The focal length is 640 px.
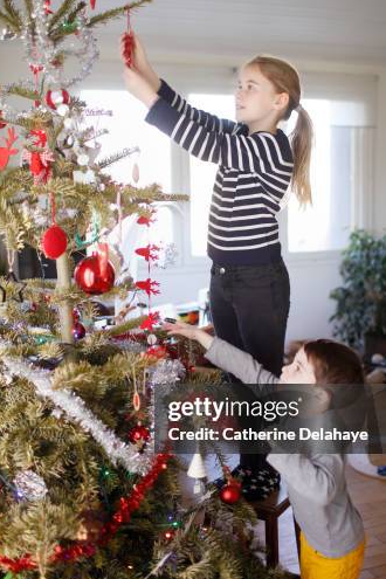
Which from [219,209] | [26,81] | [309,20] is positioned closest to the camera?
[26,81]

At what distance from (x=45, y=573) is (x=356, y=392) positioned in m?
0.74

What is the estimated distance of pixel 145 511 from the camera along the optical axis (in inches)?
46.6

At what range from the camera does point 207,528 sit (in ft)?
4.09

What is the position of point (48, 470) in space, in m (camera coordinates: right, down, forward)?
(-0.24, 0.30, 1.07)

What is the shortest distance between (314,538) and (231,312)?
554mm

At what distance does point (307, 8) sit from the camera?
3335mm

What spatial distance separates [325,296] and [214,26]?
200 cm

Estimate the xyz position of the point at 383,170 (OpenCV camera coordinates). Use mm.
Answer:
(1356, -851, 4555)

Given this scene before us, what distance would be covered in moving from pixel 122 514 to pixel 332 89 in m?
3.80

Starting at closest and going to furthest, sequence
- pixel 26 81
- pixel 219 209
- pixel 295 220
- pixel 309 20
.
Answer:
pixel 26 81
pixel 219 209
pixel 309 20
pixel 295 220

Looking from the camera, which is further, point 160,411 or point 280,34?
point 280,34

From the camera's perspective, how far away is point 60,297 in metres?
1.17

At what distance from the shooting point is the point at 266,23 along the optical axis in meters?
3.52

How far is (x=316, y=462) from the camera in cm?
133

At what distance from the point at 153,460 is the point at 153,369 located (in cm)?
17

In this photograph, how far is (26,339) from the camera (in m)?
1.21

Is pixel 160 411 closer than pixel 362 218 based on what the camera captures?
Yes

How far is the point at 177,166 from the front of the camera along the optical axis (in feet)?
13.5

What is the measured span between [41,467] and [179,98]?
83 cm

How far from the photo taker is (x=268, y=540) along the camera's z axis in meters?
1.51

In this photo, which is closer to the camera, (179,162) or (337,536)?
(337,536)

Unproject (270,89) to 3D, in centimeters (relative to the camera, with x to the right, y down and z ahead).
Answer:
(18, -47, 150)
